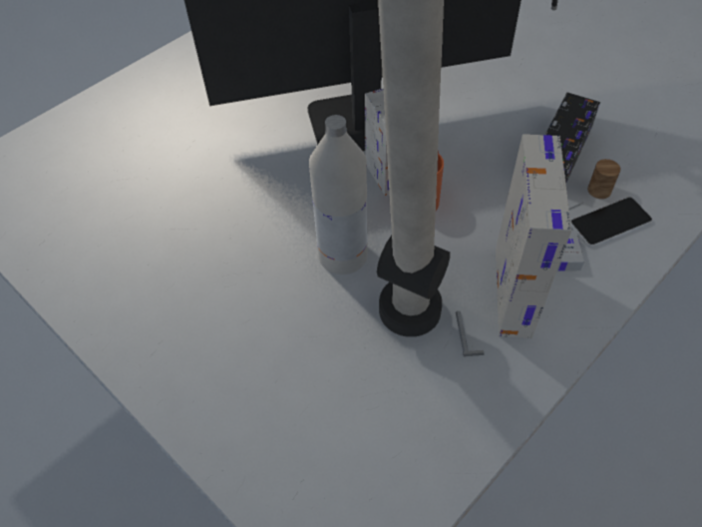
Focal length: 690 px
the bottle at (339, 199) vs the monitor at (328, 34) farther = The monitor
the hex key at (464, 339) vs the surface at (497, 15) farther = The surface at (497, 15)
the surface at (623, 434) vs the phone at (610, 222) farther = The surface at (623, 434)
